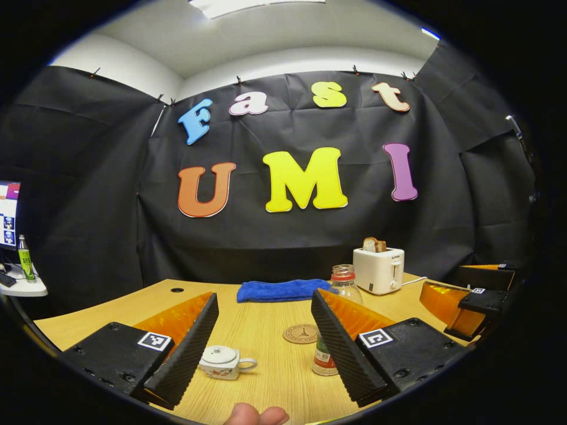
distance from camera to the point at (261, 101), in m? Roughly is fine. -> 0.89 m.
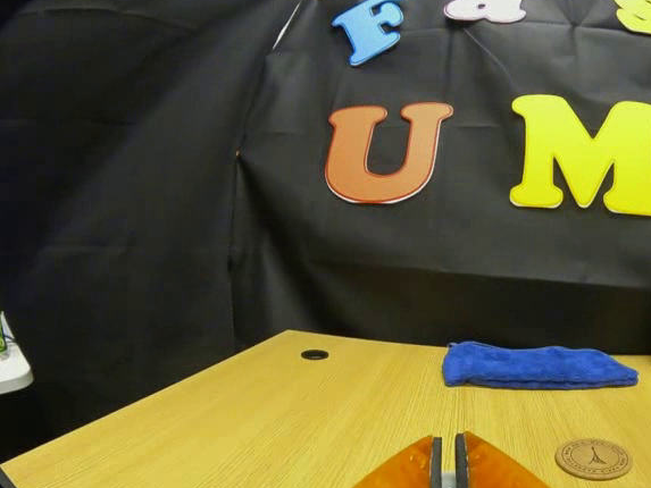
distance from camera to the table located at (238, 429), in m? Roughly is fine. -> 0.36 m.
